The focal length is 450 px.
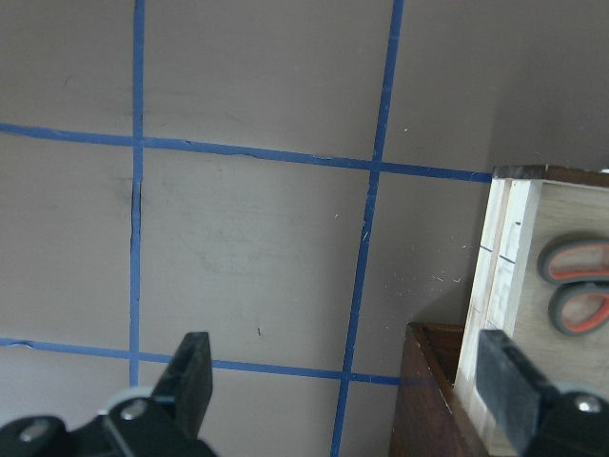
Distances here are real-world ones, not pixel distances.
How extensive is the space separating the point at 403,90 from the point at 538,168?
0.184m

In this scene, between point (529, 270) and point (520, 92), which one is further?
point (520, 92)

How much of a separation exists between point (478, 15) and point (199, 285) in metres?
0.382

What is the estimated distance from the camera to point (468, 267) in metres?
0.469

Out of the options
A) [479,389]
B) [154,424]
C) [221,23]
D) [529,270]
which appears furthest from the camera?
[221,23]

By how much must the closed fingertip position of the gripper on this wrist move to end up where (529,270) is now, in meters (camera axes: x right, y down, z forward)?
(0.158, -0.005, 0.186)

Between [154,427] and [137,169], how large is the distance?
15.57 inches

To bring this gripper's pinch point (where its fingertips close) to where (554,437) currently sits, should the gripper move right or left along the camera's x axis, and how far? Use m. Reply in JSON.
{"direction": "right", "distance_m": 0.033}

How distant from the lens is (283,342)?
1.605 ft

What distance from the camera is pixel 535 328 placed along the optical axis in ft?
1.151

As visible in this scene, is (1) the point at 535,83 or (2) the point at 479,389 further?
(1) the point at 535,83

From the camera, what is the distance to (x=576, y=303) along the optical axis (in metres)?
0.348

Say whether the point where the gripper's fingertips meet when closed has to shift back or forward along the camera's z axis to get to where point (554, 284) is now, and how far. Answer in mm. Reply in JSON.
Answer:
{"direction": "forward", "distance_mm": 182}

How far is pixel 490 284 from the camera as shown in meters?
0.330

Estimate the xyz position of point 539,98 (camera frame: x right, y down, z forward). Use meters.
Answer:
(0.220, -0.125, 0.430)

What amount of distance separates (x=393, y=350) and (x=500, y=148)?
0.241 m

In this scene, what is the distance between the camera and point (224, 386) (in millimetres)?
502

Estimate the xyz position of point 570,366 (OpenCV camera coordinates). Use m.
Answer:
(0.207, 0.111, 0.355)

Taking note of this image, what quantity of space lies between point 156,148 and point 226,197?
84mm

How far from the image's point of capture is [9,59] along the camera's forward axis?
0.422 metres

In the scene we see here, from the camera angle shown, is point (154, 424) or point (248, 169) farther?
point (248, 169)

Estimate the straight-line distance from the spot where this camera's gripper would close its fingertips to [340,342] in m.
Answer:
0.342

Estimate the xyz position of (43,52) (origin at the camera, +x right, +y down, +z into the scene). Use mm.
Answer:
(-255, -166, 421)

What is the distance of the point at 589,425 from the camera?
0.293 feet

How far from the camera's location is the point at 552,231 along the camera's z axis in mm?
342

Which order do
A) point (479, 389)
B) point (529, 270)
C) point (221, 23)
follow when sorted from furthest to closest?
point (221, 23) → point (529, 270) → point (479, 389)

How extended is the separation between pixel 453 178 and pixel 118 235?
34.8 centimetres
